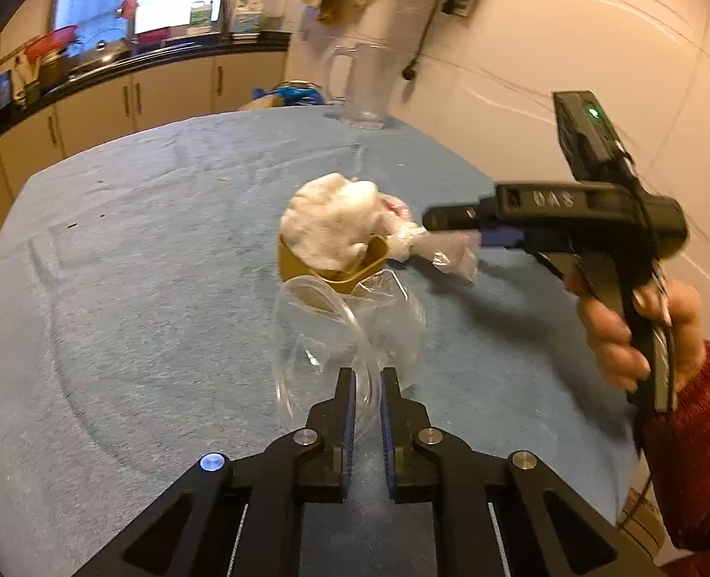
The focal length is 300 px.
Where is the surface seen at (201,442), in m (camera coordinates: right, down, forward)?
(-0.077, 0.075, 0.121)

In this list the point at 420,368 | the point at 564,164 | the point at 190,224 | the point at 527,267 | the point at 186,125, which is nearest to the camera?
the point at 420,368

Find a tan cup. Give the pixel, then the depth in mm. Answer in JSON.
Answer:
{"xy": [293, 264], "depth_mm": 178}

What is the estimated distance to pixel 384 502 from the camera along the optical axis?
119 millimetres

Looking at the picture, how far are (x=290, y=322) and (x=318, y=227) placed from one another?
0.187ft

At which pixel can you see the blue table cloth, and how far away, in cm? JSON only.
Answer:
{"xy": [149, 291], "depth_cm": 17.1}

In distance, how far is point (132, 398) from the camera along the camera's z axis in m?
0.124

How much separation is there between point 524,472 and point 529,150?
1.923 ft

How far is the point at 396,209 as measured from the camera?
23.3 cm

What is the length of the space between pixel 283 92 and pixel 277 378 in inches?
34.48

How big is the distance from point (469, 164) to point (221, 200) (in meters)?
0.384

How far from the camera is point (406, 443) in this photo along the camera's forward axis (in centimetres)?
7.4

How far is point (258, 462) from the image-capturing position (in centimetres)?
6.5

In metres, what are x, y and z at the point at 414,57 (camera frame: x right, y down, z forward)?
(0.136, -0.558, 0.562)

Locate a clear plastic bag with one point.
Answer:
(341, 340)

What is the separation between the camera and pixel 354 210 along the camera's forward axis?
165mm

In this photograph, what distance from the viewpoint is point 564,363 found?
0.199m

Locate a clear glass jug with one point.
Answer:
(365, 89)

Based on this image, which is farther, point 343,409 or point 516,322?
point 516,322

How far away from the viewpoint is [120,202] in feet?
0.742

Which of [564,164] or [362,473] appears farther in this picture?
[564,164]
